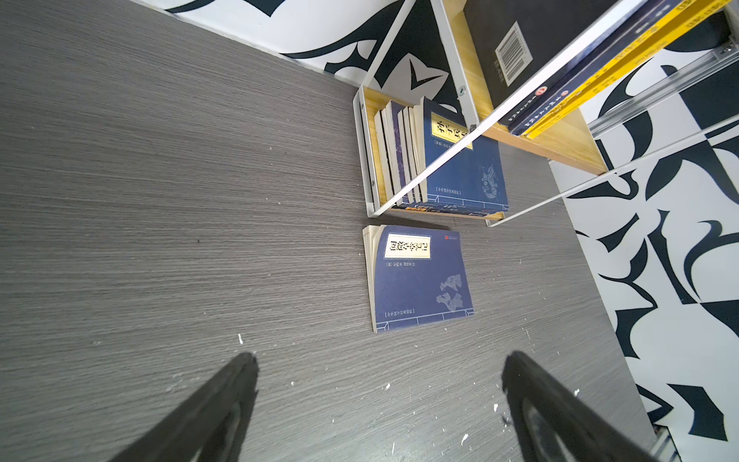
Q1. Which side of the gripper, right or left, faces away from the navy book at pixel column 417, row 278 in the camera image?
A1. Left

Q2. From the wrist camera's view, if the gripper slides left, is it moving toward or away from the yellow book at pixel column 668, row 34?
A2. Away from

Q3. Would a gripper moving from the yellow book at pixel column 668, row 34 to the navy book at pixel column 417, row 278 need to go rightward in the frame?
A3. No

Q4. If the image is read out row by row starting from the top, is the yellow book at pixel column 668, row 34 reached before the navy book at pixel column 417, row 278?
A4. Yes

